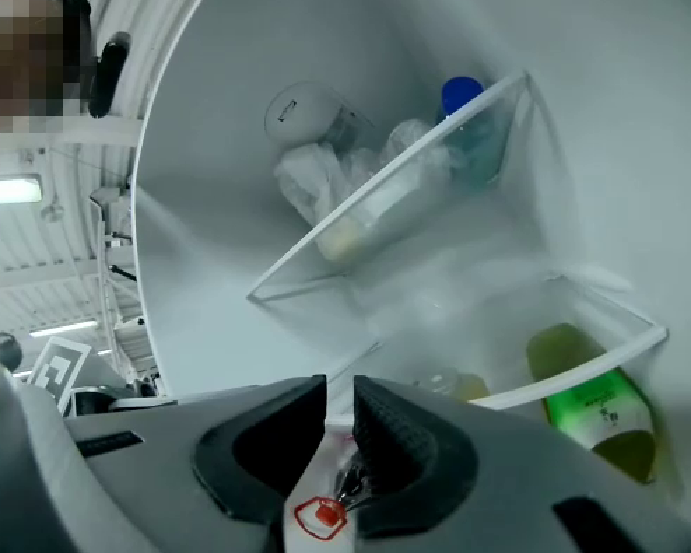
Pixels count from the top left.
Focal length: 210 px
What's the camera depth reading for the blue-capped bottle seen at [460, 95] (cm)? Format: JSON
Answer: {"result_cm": 14.6}
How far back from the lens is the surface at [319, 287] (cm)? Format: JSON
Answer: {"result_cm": 44.8}
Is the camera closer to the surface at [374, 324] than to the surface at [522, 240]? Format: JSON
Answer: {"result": false}
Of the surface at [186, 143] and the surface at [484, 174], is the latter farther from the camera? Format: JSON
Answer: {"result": true}
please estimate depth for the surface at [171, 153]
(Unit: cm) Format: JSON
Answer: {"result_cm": 22.0}
